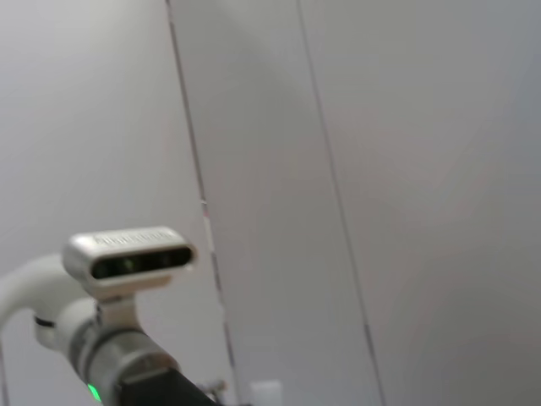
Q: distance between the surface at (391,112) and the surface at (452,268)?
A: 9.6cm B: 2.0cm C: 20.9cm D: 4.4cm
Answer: C
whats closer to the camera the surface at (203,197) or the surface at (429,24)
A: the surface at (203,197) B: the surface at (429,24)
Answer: B
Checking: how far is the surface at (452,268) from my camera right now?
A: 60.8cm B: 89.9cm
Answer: A
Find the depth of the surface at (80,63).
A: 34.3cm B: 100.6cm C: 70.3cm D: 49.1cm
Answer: B
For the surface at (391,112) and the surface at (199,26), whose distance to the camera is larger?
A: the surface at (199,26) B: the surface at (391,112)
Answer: A
